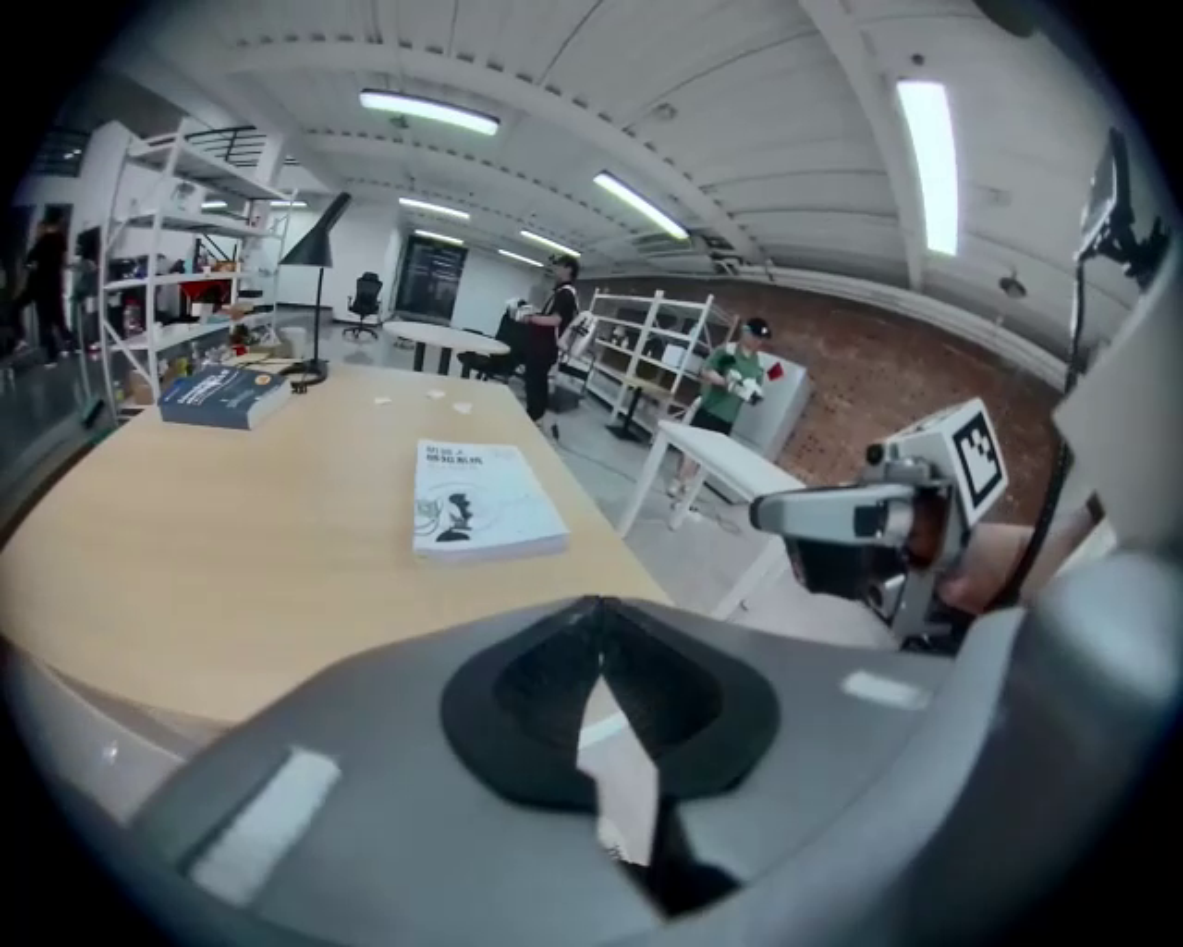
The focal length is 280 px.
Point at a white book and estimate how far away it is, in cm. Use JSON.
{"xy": [483, 498], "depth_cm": 38.3}
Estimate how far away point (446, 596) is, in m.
0.255
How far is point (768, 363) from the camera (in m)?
2.317
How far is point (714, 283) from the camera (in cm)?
338.4
